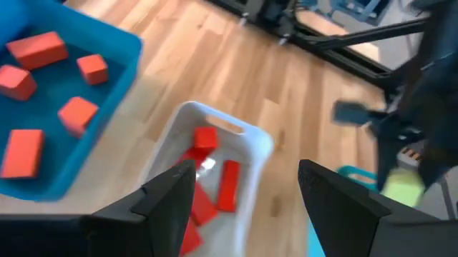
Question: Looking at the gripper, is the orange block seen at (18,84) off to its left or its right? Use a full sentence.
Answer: The orange block seen at (18,84) is positioned to the gripper's left.

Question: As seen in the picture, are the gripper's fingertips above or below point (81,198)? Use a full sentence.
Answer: In the picture, the gripper's fingertips are above point (81,198).

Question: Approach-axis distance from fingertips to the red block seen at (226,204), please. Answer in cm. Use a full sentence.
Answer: In the gripper's forward direction, the gap from the tips to the red block seen at (226,204) measures 17.5 cm.

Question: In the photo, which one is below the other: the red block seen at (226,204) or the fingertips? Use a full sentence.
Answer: The red block seen at (226,204) appears below the fingertips in the photo.

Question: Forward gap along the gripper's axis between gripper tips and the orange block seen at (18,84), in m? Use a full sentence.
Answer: The approach depth from the fingertips to the orange block seen at (18,84) is about 0.197 m.

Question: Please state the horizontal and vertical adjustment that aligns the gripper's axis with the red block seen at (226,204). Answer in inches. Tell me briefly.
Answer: Shift 0.7 in to the left and 6.1 in down.

